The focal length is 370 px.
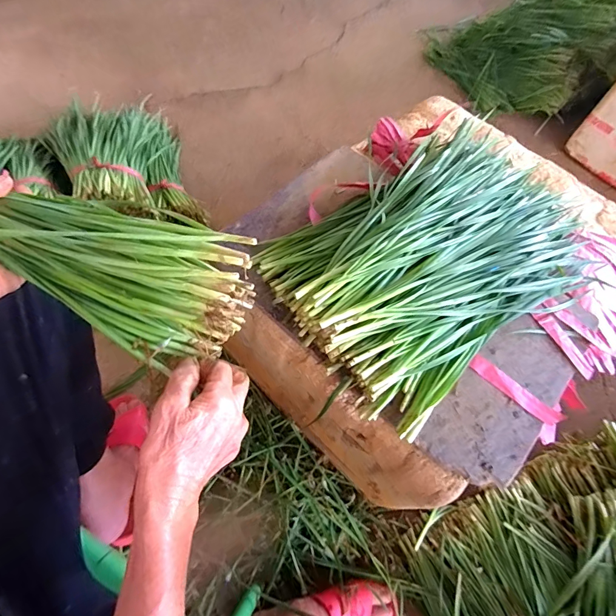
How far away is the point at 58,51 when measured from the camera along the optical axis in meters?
1.122

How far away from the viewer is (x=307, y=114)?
109.2 centimetres

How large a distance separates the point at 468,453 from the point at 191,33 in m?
1.477

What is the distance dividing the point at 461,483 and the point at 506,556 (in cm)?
22.0

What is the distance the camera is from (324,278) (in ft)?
1.211

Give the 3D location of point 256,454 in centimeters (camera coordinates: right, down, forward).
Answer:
(-8.3, 23.5, 59.8)

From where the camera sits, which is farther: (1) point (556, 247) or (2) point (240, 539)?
(2) point (240, 539)

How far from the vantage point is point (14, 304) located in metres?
0.366

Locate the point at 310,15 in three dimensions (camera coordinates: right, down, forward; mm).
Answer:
(10, -1040, 1328)

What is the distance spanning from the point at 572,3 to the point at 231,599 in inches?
63.30

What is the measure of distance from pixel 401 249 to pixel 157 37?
1.310 m

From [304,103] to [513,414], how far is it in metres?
1.037

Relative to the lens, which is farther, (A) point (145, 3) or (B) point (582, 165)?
(A) point (145, 3)

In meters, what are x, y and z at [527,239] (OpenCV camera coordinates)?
(0.276, -0.086, 0.470)

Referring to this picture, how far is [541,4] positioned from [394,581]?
4.970 ft

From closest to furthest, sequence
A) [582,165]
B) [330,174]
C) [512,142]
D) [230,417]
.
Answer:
[230,417]
[330,174]
[512,142]
[582,165]

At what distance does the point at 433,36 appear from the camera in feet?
4.233

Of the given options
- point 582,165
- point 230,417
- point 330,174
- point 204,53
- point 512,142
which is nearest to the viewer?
point 230,417

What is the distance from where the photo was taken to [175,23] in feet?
4.136

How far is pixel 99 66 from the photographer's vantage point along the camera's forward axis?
3.666ft

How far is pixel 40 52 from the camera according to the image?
1.122 meters

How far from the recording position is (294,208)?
19.99 inches

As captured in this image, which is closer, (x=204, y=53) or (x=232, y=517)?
(x=232, y=517)
